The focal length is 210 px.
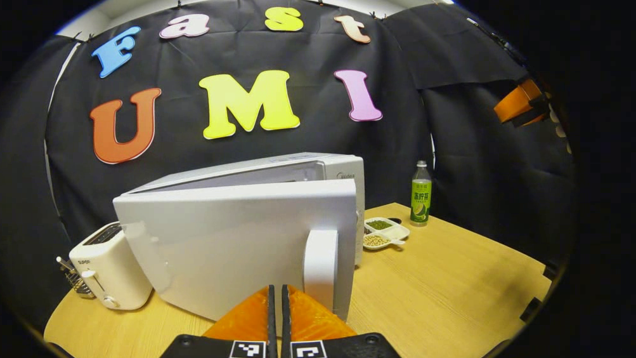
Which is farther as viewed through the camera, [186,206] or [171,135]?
[171,135]

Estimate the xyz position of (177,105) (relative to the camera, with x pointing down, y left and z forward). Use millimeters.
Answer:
(-317, 469, 545)

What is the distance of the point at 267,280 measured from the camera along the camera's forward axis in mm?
159

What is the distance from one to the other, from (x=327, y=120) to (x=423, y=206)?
0.506 metres

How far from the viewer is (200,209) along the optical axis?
151 millimetres

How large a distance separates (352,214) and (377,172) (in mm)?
768

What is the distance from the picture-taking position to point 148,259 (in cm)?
19.0

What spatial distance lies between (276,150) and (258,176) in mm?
451

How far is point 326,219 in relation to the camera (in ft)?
0.466

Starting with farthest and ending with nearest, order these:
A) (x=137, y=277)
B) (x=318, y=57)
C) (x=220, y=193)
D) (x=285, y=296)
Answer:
(x=318, y=57), (x=137, y=277), (x=220, y=193), (x=285, y=296)

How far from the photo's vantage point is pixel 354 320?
9.17 inches

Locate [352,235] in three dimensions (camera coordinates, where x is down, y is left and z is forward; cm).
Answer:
(4.7, -2.7, 14.4)

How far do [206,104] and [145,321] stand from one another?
0.734 metres

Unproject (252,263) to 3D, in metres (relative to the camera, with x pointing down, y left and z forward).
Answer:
(0.084, 0.056, 0.157)

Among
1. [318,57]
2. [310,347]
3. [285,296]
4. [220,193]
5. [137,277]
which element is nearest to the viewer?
[310,347]

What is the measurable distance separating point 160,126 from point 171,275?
0.598m

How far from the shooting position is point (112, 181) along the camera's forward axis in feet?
1.399

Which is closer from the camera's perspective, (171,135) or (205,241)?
(205,241)

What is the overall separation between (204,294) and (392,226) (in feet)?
1.645

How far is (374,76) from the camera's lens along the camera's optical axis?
0.815 meters

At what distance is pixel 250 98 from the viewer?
66.2 centimetres

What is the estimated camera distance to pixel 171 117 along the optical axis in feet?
1.765

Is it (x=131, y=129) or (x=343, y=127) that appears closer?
(x=131, y=129)
